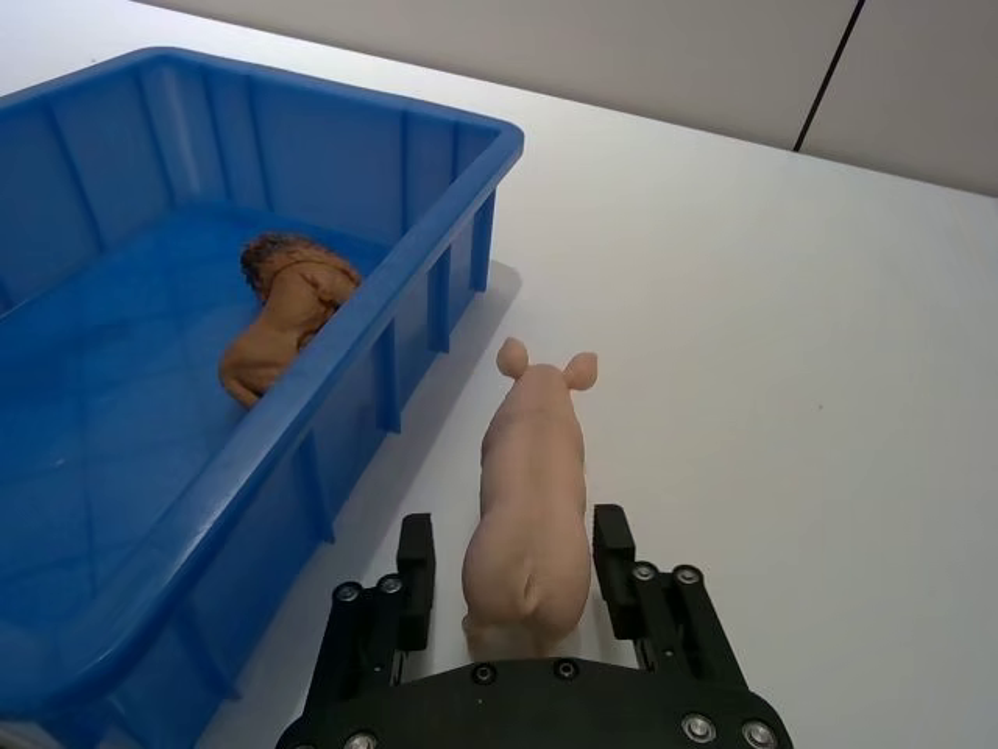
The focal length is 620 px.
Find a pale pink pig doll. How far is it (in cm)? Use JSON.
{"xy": [530, 470], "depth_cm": 15.3}
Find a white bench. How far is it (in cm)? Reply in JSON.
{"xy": [749, 312], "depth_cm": 30.7}
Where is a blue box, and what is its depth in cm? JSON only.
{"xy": [392, 114], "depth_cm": 25.8}
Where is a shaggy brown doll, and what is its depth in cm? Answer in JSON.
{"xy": [283, 320], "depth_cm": 21.2}
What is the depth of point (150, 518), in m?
0.19
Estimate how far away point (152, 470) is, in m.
0.20
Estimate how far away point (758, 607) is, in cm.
19.2
